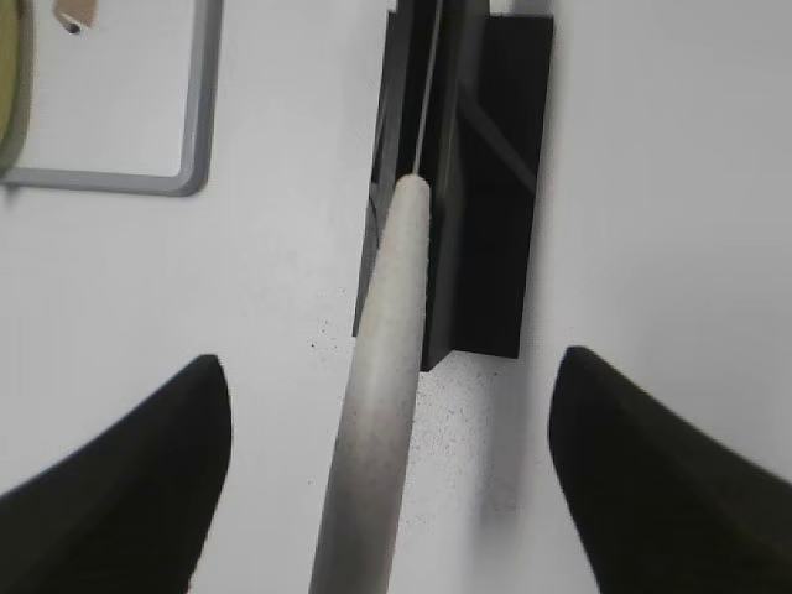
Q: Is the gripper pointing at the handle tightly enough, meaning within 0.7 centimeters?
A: No
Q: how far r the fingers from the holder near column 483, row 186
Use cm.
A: About 16.8 centimeters
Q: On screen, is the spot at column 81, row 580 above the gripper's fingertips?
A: No
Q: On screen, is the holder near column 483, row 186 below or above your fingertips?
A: Above
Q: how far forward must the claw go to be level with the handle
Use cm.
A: About 2.0 centimeters
